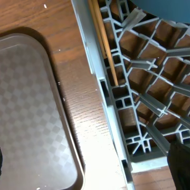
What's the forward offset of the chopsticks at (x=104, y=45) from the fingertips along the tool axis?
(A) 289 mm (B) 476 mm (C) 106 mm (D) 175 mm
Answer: (D) 175 mm
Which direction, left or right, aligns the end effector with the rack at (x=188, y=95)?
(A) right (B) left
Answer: (A) right
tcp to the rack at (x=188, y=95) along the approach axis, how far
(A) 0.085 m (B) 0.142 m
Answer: (B) 0.142 m
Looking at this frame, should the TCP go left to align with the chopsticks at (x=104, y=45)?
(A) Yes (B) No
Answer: (B) No
